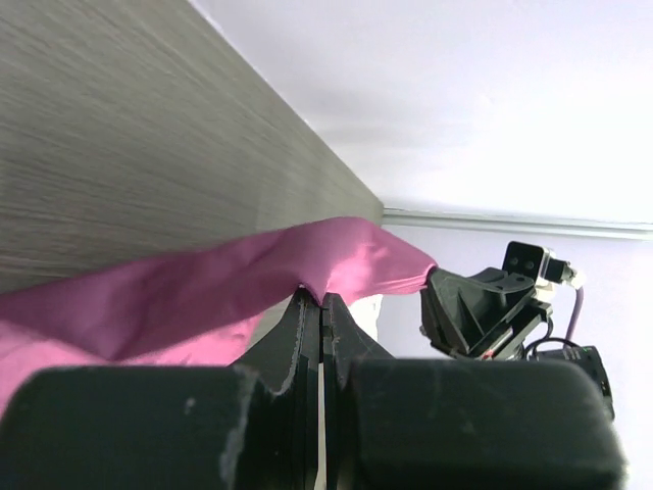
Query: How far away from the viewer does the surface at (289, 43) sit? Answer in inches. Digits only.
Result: 13.0
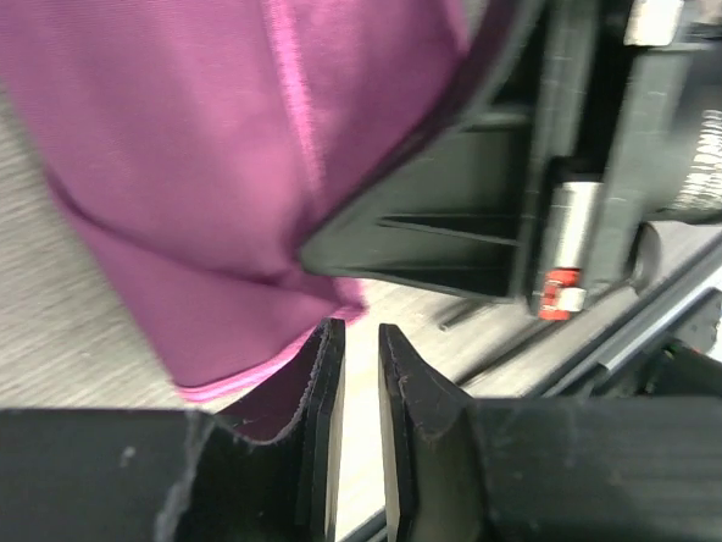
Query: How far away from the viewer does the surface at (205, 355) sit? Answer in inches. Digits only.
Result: 6.6
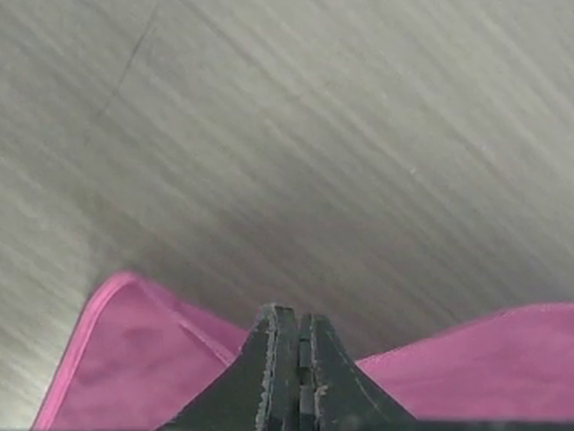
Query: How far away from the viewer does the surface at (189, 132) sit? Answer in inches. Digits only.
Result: 13.3
